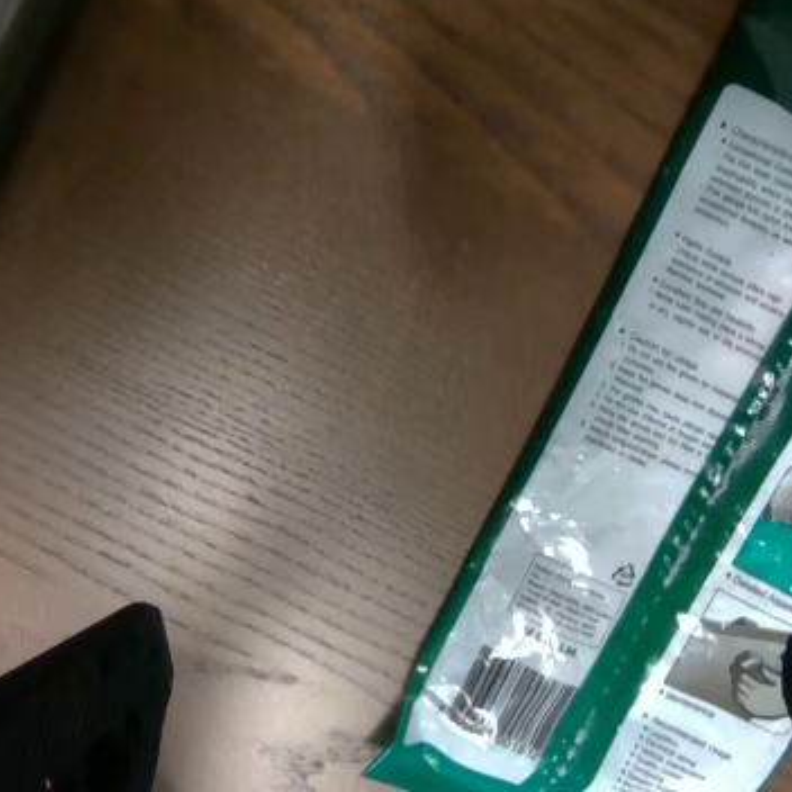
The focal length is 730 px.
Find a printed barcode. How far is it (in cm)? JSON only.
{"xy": [509, 705], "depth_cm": 25.1}
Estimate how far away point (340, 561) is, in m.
0.249
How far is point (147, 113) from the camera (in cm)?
21.2
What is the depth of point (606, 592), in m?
0.244
